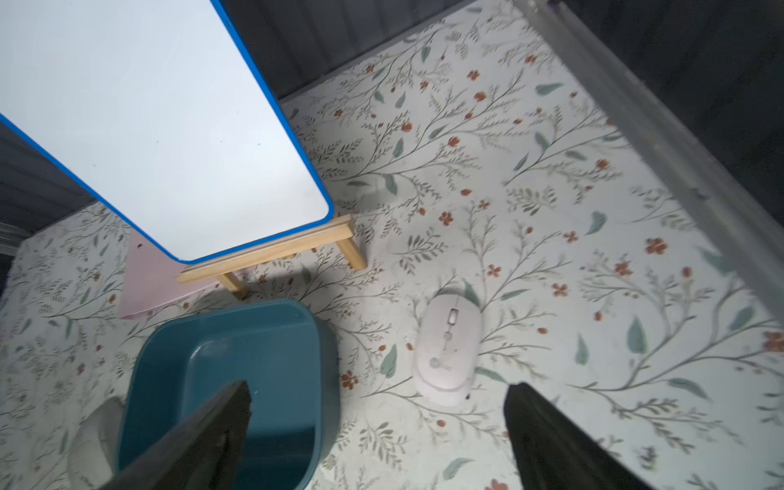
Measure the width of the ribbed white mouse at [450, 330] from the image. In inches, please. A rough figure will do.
about 2in

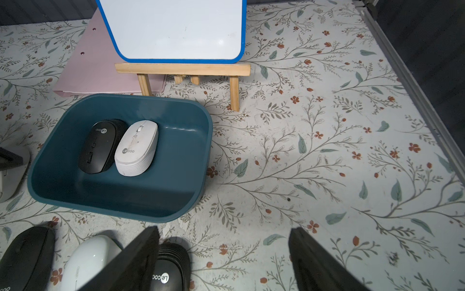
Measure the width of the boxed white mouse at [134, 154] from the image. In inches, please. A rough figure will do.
about 2in

